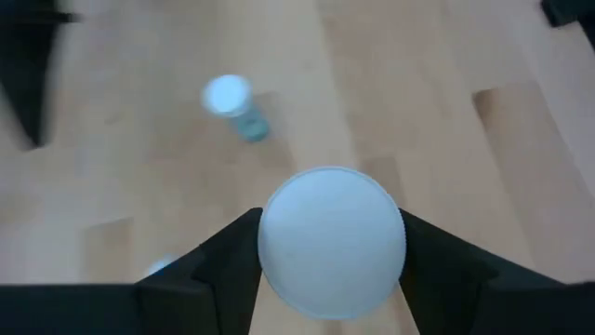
- Estimate depth: point x=109, y=21. Give it in mm. Reply in plain English.
- Point x=109, y=21 appears at a camera distance of 299 millimetres.
- What's the camera depth reading for point x=567, y=85 (mm)? Reply in plain English.
- The scene depth at point x=567, y=85 is 213 millimetres.
- Which one is closer up, point x=477, y=230 or point x=295, y=255? Reply in plain English.
- Of point x=477, y=230 and point x=295, y=255, the shallower in depth is point x=295, y=255.
- Please estimate how far point x=442, y=59 lies from point x=477, y=230. Give it in mm. Reply in plain English.
- From point x=442, y=59 to point x=477, y=230 it is 131 millimetres.
- How much distance separates the camera from point x=98, y=81 (mm)? Reply in plain English.
- Point x=98, y=81 lies at roughly 283 millimetres from the camera.
